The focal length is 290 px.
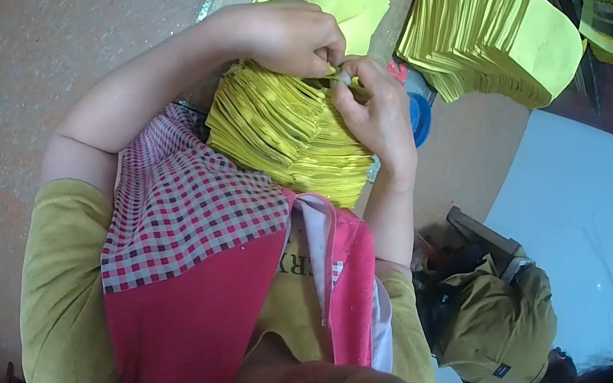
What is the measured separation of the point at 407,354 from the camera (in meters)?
0.228

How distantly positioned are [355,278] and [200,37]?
24.4 centimetres

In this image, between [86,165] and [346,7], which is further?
[346,7]

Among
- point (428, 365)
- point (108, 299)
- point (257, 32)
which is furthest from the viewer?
point (428, 365)

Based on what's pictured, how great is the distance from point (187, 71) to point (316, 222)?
7.24 inches

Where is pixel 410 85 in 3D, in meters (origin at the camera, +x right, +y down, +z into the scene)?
(0.210, -0.207, 0.516)

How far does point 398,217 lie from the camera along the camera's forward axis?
35.7 centimetres

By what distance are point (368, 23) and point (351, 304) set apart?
36.0cm

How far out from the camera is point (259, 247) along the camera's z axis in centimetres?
21.0

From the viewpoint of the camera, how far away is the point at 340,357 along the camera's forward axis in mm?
202

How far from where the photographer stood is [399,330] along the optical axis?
250 millimetres

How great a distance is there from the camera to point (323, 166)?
1.072 ft

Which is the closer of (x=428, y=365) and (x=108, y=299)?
(x=108, y=299)

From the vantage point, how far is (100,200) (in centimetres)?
19.2

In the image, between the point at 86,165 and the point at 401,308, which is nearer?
the point at 86,165

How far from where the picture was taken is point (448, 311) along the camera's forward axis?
33.85 inches

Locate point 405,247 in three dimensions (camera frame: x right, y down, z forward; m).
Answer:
(0.141, 0.081, 0.387)

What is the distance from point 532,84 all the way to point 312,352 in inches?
17.03

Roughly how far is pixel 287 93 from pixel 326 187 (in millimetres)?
128

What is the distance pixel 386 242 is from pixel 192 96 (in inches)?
13.37

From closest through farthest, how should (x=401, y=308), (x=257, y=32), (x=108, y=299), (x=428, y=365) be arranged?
(x=108, y=299), (x=257, y=32), (x=428, y=365), (x=401, y=308)

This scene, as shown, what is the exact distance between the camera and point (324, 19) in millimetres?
214

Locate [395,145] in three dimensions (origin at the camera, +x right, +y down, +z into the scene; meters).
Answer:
(0.097, -0.049, 0.299)
